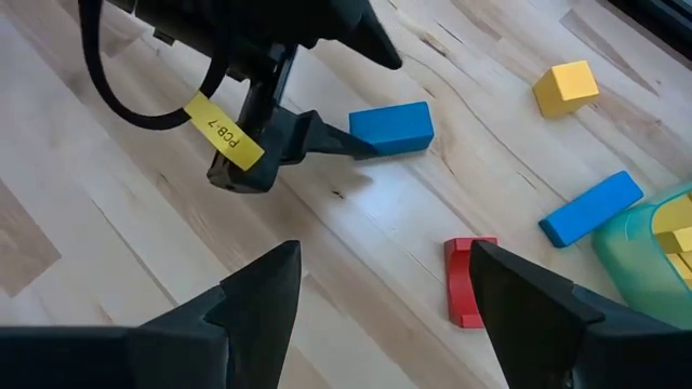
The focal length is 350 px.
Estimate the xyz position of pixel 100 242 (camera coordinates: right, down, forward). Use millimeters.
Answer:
(-200, 37, 276)

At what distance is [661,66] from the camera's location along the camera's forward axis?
0.986ft

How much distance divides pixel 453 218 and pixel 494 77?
0.131 meters

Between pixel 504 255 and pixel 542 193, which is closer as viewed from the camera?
pixel 504 255

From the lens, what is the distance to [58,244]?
0.276 m

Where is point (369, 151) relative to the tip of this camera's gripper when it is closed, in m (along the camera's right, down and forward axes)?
(0.002, -0.050, 0.139)

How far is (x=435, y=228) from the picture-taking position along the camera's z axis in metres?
0.274

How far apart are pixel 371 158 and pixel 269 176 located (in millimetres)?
127

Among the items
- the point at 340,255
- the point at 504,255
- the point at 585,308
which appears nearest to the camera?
the point at 585,308

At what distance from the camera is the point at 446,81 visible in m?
0.302

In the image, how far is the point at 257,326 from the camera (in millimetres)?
71

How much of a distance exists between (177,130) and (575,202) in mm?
325

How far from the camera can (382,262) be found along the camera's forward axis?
0.269 meters

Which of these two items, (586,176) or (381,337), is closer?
(381,337)

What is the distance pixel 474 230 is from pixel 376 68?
16.0 cm

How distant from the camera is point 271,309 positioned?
0.257ft

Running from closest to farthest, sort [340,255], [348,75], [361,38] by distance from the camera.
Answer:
1. [361,38]
2. [340,255]
3. [348,75]

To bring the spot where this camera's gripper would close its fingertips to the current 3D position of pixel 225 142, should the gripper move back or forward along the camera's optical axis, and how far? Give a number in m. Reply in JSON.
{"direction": "forward", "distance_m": 0.058}

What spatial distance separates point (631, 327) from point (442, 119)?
0.255 m

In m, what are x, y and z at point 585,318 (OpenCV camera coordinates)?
(0.041, 0.021, 0.060)

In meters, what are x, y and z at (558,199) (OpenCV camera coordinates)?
(0.166, 0.003, 0.278)

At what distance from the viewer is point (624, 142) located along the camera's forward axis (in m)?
0.287

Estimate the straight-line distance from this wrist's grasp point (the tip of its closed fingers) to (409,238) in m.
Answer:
0.168

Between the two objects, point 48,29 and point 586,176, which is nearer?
point 586,176

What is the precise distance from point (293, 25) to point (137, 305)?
23.4cm

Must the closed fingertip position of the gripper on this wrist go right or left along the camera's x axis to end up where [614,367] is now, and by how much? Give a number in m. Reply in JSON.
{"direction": "right", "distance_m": 0.030}

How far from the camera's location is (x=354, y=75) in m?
0.305
